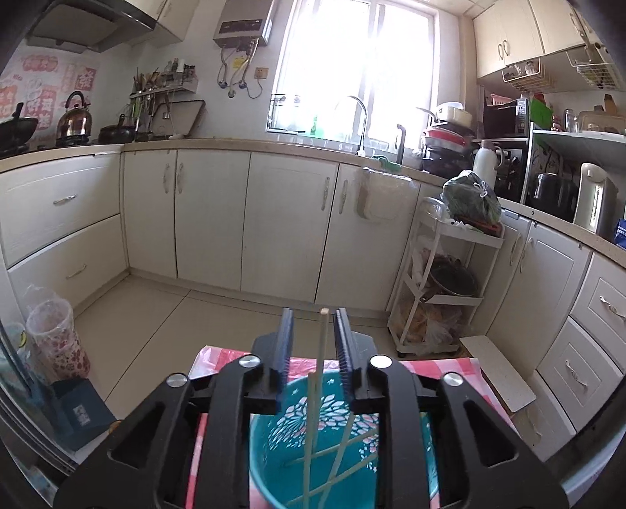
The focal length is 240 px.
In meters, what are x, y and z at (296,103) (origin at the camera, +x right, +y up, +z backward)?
(-0.095, 0.990, -1.356)

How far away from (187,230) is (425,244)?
1069mm

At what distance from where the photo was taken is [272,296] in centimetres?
118.4

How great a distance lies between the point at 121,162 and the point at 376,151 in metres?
1.52

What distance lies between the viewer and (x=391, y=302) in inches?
45.15

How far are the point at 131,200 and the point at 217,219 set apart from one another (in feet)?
1.76

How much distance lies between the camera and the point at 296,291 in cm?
116.7

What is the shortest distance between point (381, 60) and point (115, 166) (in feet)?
5.87

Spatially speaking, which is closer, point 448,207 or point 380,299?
point 448,207

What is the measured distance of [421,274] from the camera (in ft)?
2.95

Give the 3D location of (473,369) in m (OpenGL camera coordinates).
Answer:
(0.330, -0.233, -0.367)

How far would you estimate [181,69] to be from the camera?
106.3 cm

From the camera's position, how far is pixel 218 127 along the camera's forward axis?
134.1 centimetres

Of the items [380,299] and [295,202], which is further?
[380,299]

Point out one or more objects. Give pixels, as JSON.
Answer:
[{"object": "stick", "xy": [321, 340]}]

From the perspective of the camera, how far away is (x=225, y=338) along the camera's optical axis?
37.37 inches

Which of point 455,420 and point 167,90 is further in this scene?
point 167,90

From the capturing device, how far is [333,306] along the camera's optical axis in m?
1.19
